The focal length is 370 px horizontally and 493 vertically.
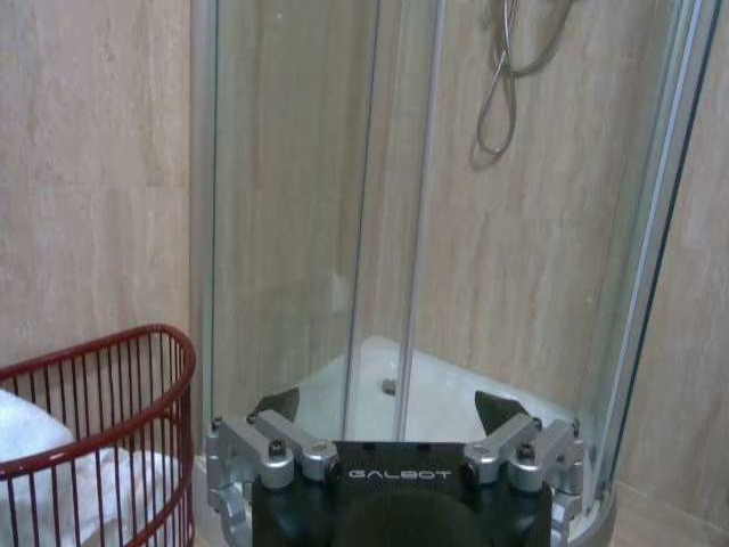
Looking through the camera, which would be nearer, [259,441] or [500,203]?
[259,441]

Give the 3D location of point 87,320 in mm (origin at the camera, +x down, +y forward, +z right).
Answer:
(53, 645, -502)

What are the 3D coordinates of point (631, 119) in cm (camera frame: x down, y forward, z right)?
(-35.5, 108.3, 76.0)

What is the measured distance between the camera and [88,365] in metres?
0.651

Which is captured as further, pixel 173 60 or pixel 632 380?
pixel 632 380

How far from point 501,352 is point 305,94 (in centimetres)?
95.0

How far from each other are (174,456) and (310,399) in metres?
0.243

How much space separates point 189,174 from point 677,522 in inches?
56.88

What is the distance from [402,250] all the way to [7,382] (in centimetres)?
63.1

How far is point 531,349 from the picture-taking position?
1238mm

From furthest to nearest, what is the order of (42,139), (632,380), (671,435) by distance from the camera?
(671,435)
(632,380)
(42,139)

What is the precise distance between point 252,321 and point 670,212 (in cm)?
87.1

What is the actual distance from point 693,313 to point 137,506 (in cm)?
137.5

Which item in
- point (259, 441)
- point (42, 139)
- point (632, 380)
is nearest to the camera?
point (259, 441)

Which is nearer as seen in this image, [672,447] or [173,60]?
[173,60]

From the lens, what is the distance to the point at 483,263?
129.4 cm

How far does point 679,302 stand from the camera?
1.065 meters

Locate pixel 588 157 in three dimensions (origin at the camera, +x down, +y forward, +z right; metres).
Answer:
(-0.285, 1.146, 0.670)

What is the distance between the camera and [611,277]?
102.4cm

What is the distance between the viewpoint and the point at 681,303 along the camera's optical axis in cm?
106.2

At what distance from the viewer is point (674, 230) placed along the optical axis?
3.412ft

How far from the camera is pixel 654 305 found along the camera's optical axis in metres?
1.072

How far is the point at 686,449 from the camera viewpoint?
1.071m
